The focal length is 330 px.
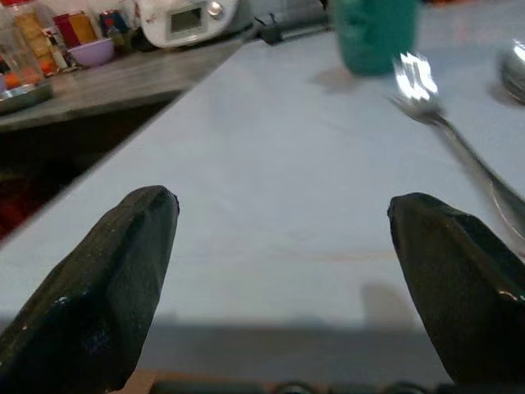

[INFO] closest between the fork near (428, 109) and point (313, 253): point (313, 253)
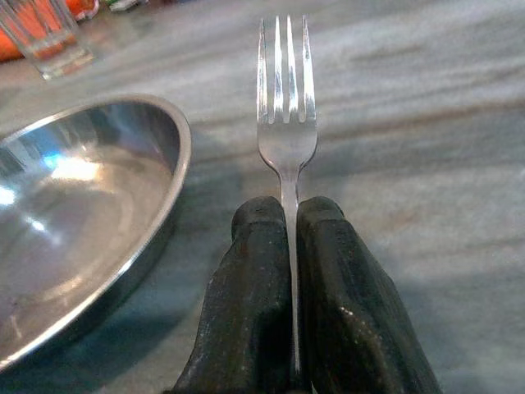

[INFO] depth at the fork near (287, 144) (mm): 135
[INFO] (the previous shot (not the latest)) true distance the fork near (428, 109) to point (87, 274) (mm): 242
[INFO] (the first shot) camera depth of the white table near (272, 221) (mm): 170
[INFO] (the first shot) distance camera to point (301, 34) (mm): 667
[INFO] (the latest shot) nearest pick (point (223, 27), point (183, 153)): point (183, 153)
